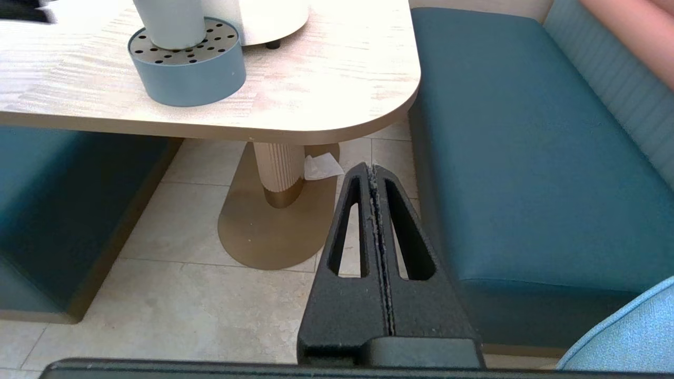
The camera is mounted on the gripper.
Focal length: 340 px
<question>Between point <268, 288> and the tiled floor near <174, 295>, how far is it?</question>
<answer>0.276 metres.</answer>
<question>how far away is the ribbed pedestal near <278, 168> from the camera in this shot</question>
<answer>1.066 metres.</answer>
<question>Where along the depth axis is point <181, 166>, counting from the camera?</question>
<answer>1.314 metres.</answer>
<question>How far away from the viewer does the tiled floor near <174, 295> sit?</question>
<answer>0.979 metres.</answer>
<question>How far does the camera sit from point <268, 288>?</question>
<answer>0.998 metres.</answer>
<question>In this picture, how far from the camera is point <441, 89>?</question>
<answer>0.932 metres.</answer>
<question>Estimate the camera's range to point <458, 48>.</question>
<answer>1.091 metres.</answer>
